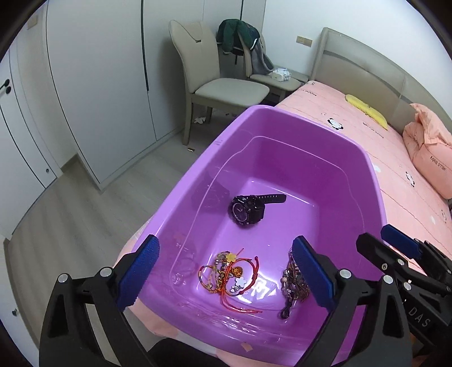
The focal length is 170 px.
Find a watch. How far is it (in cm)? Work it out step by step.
Pixel: (247, 209)
Endpoints: (257, 195), (258, 221)
Size in pixels = √((258 - 257)² + (221 - 195)²) = 26 px
Real size ≈ 5.2 cm
Distance from the camera = focal length × real size / size in pixels = 170 × 5.2 / 26 = 34.0 cm
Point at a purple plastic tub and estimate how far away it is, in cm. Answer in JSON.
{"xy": [272, 150], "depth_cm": 35.7}
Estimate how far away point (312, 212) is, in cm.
38.0
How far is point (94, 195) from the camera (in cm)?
90.6
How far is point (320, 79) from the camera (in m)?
1.275
